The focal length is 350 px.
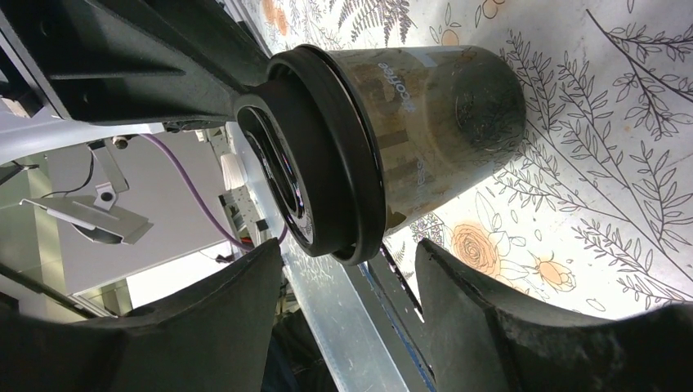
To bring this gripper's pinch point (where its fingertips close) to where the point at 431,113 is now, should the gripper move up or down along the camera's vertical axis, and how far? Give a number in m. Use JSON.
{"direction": "up", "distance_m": 0.049}

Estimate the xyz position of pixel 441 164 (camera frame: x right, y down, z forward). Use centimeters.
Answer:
(3.4, -1.3, 13.0)

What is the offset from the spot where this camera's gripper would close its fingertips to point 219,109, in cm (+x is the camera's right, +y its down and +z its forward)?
(-5.9, -5.9, 1.1)

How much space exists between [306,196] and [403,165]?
34 millimetres

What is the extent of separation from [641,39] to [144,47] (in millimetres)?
182

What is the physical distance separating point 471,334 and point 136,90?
0.542 feet

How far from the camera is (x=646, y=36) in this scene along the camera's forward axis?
0.381 ft

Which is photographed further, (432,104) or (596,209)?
(596,209)

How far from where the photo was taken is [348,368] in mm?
629

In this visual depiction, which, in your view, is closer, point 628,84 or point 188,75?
point 628,84

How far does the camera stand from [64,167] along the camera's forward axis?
81.21 inches

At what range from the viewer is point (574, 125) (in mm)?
146

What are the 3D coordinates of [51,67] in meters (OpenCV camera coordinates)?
(-0.117, -0.052, 0.137)

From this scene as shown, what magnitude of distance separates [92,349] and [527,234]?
190mm

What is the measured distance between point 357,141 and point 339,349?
603 mm

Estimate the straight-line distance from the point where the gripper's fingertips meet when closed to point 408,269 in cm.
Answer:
17.9

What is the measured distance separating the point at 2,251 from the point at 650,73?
4604mm

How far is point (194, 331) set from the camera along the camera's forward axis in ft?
0.22

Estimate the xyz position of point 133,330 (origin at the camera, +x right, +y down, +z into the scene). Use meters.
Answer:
(-0.030, 0.018, 0.049)

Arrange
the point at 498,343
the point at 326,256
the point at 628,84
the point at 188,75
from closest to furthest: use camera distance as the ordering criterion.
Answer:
the point at 498,343, the point at 628,84, the point at 188,75, the point at 326,256

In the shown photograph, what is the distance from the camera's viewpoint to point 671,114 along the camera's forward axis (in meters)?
0.12

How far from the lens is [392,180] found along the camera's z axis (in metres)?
0.12

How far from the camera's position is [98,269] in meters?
2.05

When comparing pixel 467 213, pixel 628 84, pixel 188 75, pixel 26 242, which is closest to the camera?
pixel 628 84

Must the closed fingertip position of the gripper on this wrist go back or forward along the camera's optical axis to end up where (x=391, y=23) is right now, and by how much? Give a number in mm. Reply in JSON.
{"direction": "forward", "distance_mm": 78}

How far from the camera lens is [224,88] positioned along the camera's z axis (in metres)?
0.15

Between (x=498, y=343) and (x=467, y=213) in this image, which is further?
(x=467, y=213)
